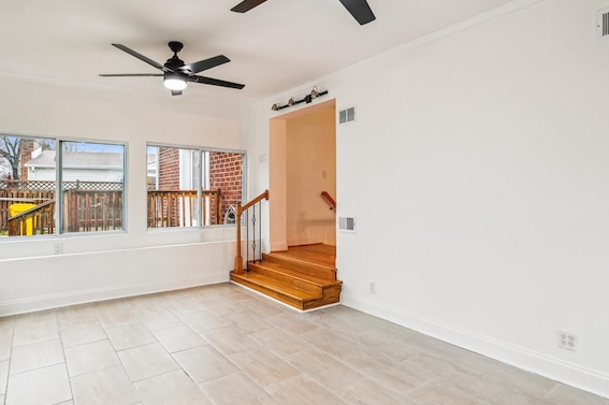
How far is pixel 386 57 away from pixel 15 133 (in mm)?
4507

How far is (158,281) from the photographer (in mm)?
5236

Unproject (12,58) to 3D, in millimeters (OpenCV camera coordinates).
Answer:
(-3178, -1564, 4068)

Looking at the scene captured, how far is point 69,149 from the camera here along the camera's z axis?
16.2 feet

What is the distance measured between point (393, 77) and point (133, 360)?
3693 mm

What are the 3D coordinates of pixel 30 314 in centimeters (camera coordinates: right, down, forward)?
(-322, 132, 432)

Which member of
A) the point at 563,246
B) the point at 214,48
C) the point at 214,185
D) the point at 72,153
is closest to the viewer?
the point at 563,246

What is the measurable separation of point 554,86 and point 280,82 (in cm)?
331

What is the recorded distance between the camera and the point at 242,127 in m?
6.19

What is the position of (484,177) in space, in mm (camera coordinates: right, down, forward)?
(1575, -214, 3135)

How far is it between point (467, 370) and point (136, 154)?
485 centimetres

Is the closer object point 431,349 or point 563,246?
point 563,246

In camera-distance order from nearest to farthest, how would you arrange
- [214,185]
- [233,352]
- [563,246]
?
[563,246], [233,352], [214,185]

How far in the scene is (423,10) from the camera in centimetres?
305

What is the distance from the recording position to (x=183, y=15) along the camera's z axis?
313 cm

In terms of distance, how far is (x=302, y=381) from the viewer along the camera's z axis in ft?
8.76

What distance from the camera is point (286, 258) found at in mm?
5507

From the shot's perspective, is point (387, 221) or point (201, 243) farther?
point (201, 243)

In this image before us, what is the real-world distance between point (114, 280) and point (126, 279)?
14cm

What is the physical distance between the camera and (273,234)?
601 cm

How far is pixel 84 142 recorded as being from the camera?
4.99m

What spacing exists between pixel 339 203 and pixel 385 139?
104 cm

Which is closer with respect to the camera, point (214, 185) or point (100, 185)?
point (100, 185)
